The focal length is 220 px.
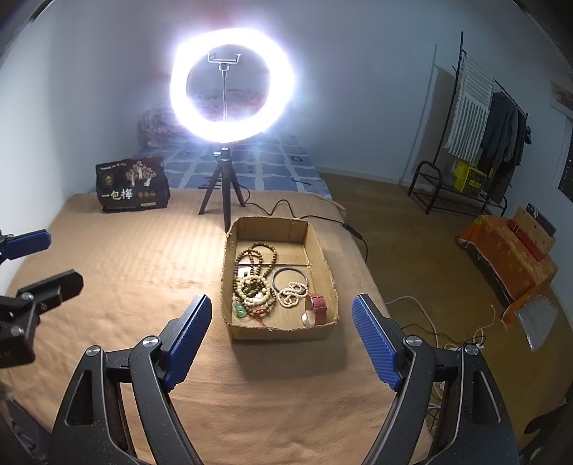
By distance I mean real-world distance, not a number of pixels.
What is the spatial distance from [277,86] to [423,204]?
1.715 meters

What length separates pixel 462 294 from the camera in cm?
85.5

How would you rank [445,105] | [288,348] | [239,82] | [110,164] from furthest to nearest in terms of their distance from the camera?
1. [445,105]
2. [239,82]
3. [110,164]
4. [288,348]

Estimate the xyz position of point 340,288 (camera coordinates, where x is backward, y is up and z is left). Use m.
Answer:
(-0.427, -0.102, -0.117)

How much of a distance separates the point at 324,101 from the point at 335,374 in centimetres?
173.8

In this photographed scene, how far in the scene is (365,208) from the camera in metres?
1.431

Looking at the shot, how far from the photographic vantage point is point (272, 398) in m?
0.247

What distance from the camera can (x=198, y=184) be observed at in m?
0.731

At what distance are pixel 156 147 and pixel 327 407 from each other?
1.377 meters

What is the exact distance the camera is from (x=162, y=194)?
0.551 metres

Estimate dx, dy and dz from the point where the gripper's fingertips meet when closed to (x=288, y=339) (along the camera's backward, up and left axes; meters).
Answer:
(-0.182, -0.119, -0.008)

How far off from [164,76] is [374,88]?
158.5 cm

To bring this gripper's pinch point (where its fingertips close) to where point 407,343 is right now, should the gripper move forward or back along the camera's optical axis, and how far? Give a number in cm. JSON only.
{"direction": "back", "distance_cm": 5.8}

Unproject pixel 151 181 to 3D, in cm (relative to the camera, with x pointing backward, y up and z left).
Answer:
(-52.5, 15.7, 36.6)

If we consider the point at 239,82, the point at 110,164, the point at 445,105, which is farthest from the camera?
the point at 445,105

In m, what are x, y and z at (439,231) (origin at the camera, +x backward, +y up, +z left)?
(-1.323, 0.044, -1.160)

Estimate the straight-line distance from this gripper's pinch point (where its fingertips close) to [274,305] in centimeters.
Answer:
25.2

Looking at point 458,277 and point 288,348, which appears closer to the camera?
point 288,348

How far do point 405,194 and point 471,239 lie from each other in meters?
0.810

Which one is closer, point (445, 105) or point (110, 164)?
point (110, 164)

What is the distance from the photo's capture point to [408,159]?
1.778 meters

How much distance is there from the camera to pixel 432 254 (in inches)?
43.48

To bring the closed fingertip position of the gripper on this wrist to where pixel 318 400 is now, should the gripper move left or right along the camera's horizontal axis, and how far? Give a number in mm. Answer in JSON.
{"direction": "right", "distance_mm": 51}

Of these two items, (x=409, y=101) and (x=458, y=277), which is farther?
(x=409, y=101)

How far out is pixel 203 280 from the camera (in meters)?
0.397

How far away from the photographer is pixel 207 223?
1.778 feet

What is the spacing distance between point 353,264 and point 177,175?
2.359 feet
